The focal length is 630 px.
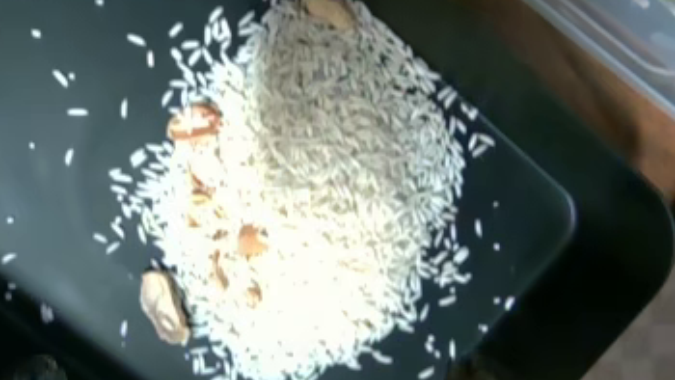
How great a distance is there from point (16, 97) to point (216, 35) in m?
0.074

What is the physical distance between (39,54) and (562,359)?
20.9 cm

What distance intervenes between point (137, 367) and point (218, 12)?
0.437 ft

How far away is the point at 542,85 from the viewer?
202 millimetres

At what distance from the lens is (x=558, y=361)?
0.753 ft

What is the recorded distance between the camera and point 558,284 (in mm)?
249

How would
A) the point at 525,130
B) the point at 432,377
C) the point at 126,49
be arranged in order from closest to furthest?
the point at 126,49
the point at 525,130
the point at 432,377

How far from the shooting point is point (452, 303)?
0.812 ft

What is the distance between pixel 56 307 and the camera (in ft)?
0.718

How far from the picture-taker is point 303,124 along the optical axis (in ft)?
0.726

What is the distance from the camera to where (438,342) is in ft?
0.817

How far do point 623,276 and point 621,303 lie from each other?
10mm

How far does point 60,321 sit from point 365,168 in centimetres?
12.4

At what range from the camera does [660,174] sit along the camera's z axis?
0.845ft

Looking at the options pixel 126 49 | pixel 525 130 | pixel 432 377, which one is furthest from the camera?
pixel 432 377

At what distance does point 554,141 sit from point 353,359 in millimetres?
107

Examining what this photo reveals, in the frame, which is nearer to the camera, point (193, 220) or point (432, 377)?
point (193, 220)

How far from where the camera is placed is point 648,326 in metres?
0.264

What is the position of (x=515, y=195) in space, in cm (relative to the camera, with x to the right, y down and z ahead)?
(6.5, 0.2, 24.5)

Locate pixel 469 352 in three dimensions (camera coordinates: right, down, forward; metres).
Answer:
(0.049, 0.062, 0.252)

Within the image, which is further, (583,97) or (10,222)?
(583,97)

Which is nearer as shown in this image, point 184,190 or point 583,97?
point 184,190

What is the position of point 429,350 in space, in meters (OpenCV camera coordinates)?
(0.034, 0.061, 0.249)
